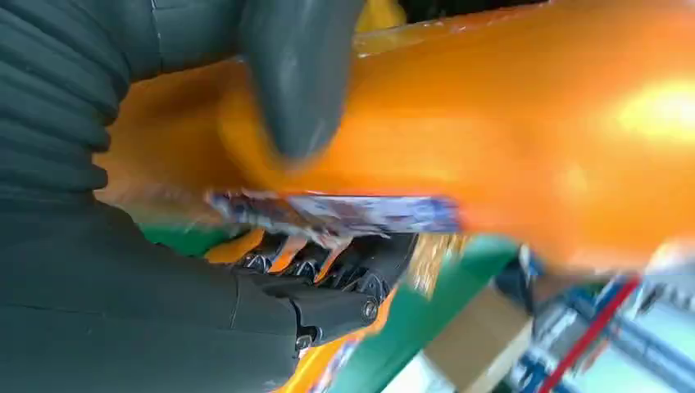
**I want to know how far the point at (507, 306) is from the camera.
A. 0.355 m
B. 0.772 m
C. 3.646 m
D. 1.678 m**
B.

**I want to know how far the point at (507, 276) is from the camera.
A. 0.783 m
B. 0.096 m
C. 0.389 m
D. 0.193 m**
A.

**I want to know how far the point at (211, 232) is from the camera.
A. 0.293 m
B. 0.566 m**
A.

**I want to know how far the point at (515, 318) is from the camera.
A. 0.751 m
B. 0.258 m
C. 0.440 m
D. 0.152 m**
A.

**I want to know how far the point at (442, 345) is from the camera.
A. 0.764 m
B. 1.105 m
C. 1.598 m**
A.

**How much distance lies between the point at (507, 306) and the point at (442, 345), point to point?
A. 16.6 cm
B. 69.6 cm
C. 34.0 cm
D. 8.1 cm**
A.

